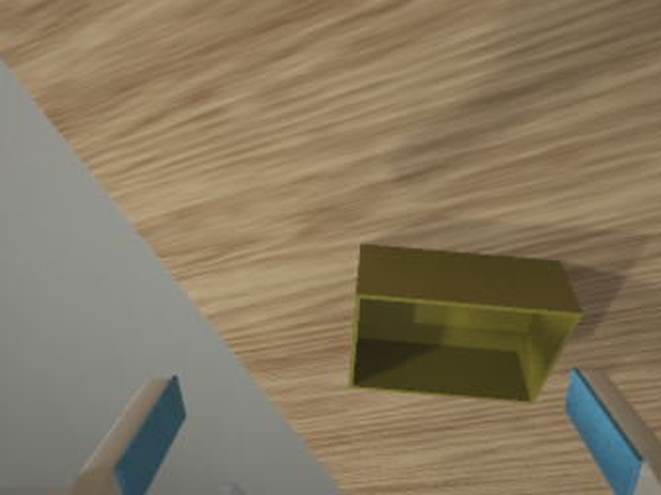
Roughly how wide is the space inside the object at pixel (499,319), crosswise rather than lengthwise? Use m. about 0.05 m
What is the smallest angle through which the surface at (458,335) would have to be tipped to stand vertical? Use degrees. about 89 degrees
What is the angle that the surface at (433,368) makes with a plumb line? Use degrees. about 0 degrees
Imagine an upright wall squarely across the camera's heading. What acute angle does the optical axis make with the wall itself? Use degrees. about 38 degrees
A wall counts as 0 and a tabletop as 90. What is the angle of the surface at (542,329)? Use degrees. about 0 degrees
